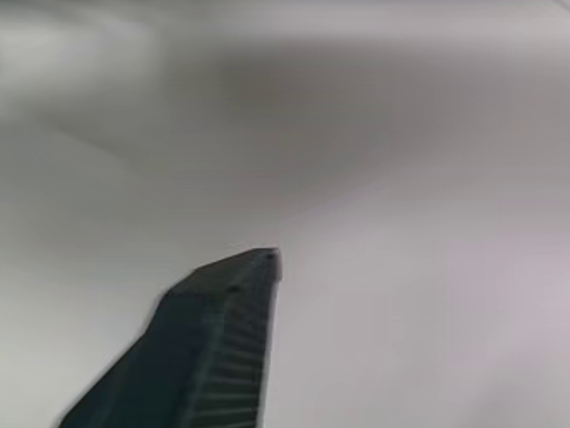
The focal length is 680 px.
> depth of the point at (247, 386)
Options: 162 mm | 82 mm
82 mm
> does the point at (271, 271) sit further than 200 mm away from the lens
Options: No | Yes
No
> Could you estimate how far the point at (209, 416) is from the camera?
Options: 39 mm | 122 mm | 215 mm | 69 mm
69 mm
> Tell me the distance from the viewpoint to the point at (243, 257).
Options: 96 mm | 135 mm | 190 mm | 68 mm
96 mm
